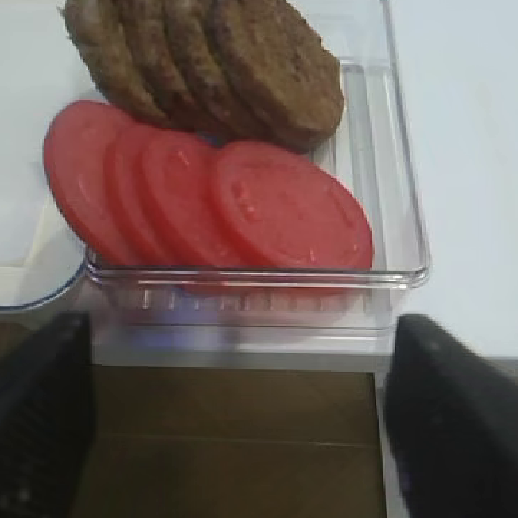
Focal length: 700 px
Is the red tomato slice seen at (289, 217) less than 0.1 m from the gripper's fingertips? No.
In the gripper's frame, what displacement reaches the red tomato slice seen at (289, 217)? 0.021 m to the right, then 0.043 m down, then 0.179 m forward.
